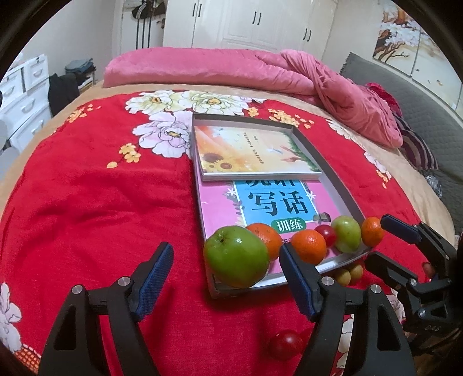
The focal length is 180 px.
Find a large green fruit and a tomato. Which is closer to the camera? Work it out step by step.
Large green fruit: at (235, 255), depth ≈ 10.8 cm
Tomato: at (327, 231), depth ≈ 17.8 cm
Compare the depths: 10.8 < 17.8
Answer: large green fruit
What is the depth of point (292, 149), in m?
0.321
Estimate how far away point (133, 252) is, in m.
0.156
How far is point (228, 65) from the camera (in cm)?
55.6
